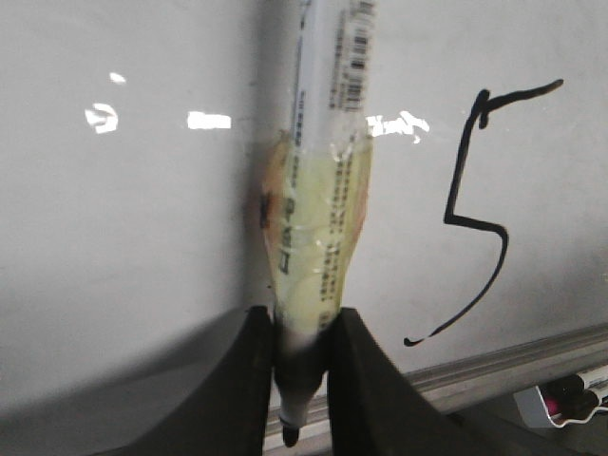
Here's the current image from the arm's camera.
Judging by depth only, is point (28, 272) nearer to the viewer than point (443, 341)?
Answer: Yes.
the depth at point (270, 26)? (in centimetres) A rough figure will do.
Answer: The depth is 11 cm.
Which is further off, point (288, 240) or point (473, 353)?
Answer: I'd go with point (473, 353).
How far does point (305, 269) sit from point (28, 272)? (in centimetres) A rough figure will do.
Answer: 6 cm or so.
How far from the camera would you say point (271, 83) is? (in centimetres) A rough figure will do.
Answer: Around 12 cm.
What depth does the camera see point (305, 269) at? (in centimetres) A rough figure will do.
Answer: Around 10 cm.
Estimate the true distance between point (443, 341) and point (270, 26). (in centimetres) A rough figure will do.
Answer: 13 cm
